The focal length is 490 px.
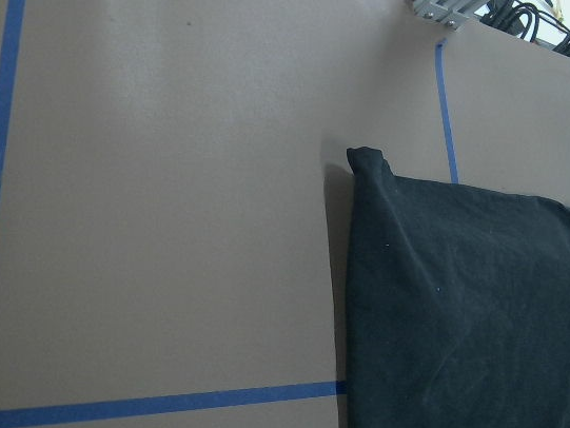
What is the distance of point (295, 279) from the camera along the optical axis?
38.0 centimetres

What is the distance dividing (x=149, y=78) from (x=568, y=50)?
723 millimetres

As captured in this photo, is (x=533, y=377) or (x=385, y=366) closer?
(x=385, y=366)

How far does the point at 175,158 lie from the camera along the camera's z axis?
1.178ft

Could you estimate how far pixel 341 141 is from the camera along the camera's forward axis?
438mm

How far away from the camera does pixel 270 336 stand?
0.36m

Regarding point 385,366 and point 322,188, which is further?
point 322,188

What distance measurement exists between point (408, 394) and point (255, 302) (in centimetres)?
14.4

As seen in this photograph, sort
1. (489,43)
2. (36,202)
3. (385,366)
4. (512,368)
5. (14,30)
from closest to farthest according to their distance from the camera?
(36,202)
(14,30)
(385,366)
(512,368)
(489,43)

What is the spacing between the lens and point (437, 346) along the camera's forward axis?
0.40 meters

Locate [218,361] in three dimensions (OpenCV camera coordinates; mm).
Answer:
(-45, 100, 336)

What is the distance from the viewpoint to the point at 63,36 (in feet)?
1.13

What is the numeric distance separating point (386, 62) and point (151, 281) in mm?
319

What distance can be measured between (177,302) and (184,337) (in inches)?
0.95

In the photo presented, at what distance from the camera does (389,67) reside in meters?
0.49

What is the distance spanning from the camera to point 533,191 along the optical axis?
21.76 inches

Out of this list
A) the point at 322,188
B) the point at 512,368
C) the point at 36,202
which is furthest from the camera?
the point at 512,368

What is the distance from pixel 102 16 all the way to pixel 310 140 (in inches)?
7.34

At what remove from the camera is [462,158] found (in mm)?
508

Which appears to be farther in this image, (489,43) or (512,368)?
(489,43)

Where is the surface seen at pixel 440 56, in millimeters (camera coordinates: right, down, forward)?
(172, -174, 534)

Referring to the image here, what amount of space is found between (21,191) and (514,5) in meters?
0.77

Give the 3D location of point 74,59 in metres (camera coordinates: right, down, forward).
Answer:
(-0.147, -0.108, 0.342)
